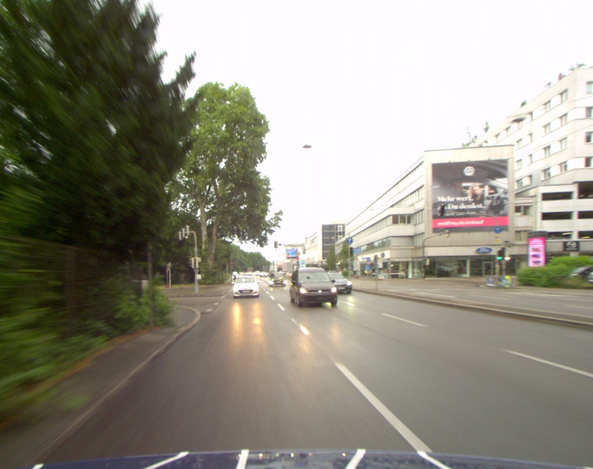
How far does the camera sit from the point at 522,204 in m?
54.7

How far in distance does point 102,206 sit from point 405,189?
64.5 m

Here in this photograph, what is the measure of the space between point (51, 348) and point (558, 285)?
107 feet

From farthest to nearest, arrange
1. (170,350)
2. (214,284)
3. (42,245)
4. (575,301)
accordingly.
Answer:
(214,284)
(575,301)
(170,350)
(42,245)

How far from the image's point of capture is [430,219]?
54.0m

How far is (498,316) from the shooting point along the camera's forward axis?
1153 centimetres

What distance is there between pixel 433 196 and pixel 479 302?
130ft

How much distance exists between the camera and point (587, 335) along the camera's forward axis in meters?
8.73

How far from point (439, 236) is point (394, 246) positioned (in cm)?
729

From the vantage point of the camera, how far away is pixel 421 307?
50.5ft

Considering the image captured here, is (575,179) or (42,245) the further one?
(575,179)

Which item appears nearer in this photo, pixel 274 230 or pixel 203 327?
pixel 203 327

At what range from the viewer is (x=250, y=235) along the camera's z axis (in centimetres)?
5429

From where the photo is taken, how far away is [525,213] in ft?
186

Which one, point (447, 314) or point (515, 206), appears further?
point (515, 206)

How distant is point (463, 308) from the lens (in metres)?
13.7

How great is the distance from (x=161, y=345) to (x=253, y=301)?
43.4 ft

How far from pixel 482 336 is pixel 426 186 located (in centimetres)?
4860

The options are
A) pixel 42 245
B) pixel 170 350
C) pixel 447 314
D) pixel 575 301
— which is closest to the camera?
pixel 42 245

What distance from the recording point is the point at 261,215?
46.2 metres

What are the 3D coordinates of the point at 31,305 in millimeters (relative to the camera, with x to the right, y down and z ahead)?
(-4207, 1100, 4776)

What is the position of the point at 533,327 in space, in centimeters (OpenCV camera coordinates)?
(615, 253, 997)

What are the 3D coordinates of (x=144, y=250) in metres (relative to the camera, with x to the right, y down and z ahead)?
(-3.62, 0.36, 7.66)
